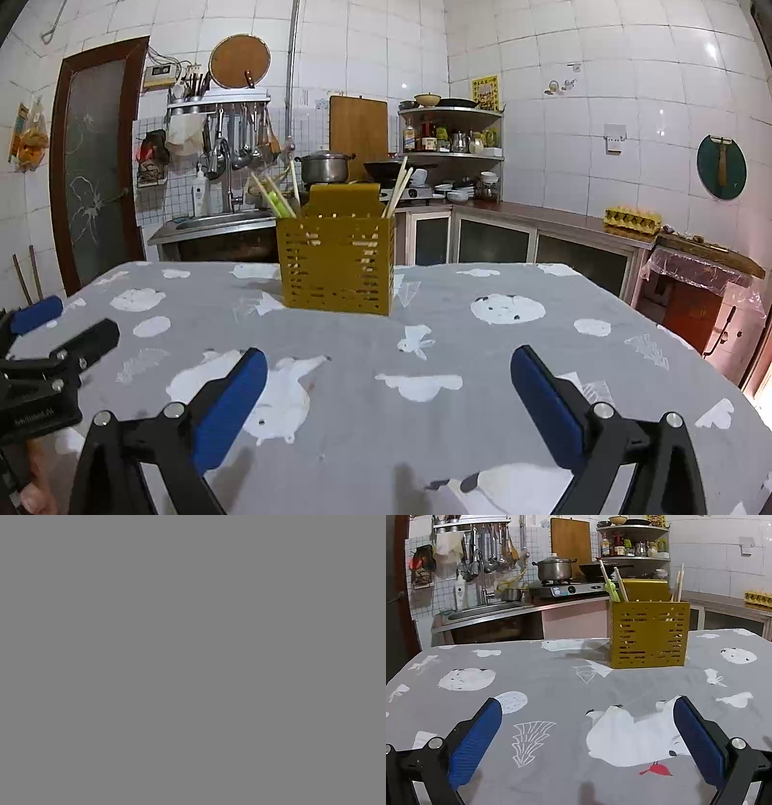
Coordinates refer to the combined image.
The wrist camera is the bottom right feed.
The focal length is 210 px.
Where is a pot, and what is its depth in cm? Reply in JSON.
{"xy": [554, 569], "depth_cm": 135.9}
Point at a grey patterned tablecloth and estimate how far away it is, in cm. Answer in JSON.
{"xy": [552, 696], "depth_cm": 31.2}
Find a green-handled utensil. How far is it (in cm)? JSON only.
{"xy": [611, 588], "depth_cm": 35.6}
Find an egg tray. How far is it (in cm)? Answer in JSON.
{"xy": [761, 598], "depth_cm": 112.5}
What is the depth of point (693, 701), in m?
0.277
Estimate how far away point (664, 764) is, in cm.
18.0
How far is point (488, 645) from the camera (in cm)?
52.3
